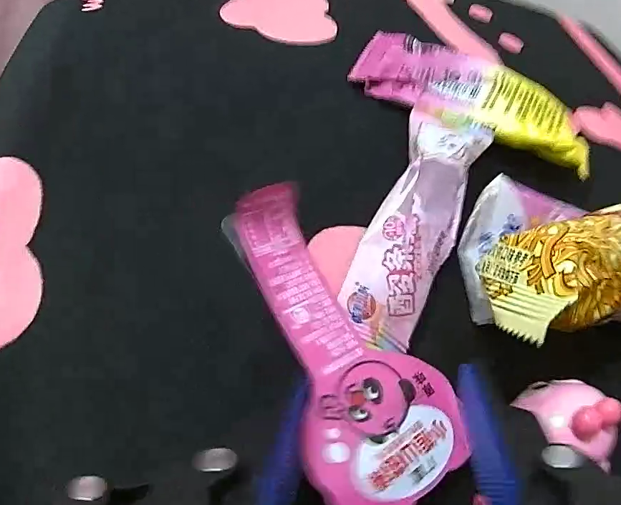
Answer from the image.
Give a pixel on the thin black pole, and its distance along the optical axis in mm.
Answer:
I don't see any thin black pole in this image.
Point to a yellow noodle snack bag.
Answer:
590,264
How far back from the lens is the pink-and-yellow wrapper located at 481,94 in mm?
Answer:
200 mm
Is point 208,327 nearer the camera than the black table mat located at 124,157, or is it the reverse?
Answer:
Point 208,327
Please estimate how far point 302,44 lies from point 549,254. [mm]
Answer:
180 mm
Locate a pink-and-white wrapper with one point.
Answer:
404,251
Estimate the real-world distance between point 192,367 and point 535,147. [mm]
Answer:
177 mm
